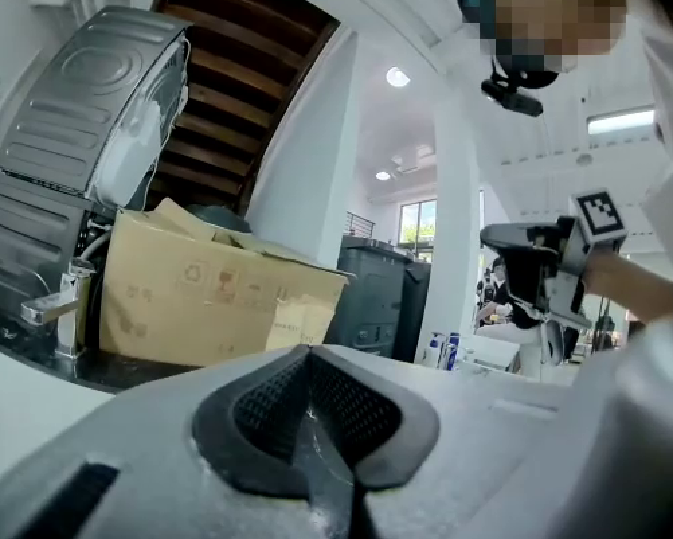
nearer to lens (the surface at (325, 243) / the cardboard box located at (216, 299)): The cardboard box located at (216, 299)
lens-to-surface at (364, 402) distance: 7.7 centimetres
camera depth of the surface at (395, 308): 120.9 centimetres
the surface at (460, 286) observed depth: 112.2 centimetres
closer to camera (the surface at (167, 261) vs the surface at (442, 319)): The surface at (167, 261)
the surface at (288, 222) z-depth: 106.0 centimetres
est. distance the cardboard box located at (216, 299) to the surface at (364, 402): 36.7 centimetres
